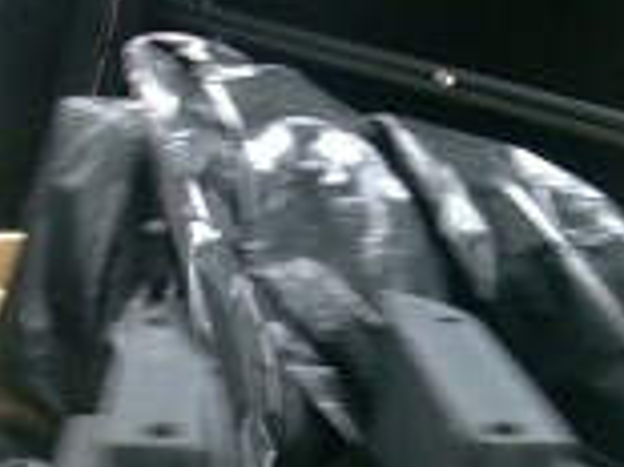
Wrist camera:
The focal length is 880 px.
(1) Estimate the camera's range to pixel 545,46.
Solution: Around 1.250 metres.
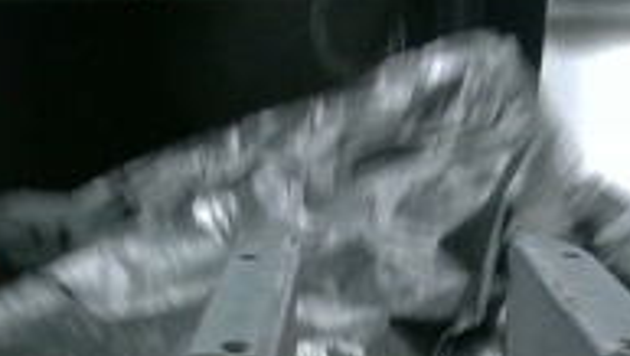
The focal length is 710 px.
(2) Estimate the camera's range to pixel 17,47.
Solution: Around 1.300 metres.
